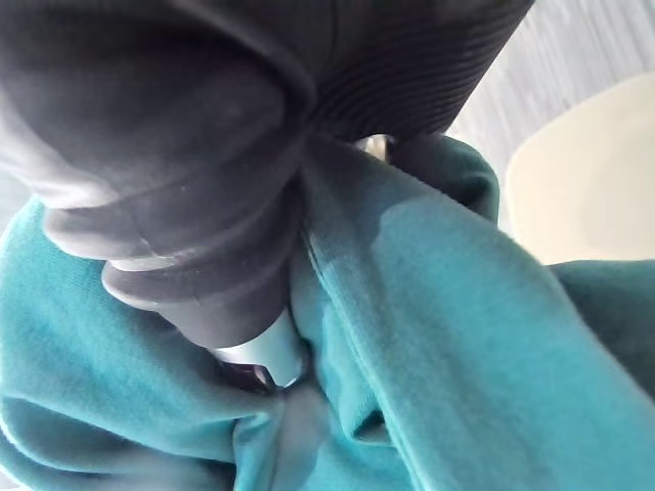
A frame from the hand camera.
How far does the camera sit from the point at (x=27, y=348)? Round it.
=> 3 inches.
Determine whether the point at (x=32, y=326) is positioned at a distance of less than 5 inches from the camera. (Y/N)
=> Y.
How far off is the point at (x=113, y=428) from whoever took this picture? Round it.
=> 3 inches.
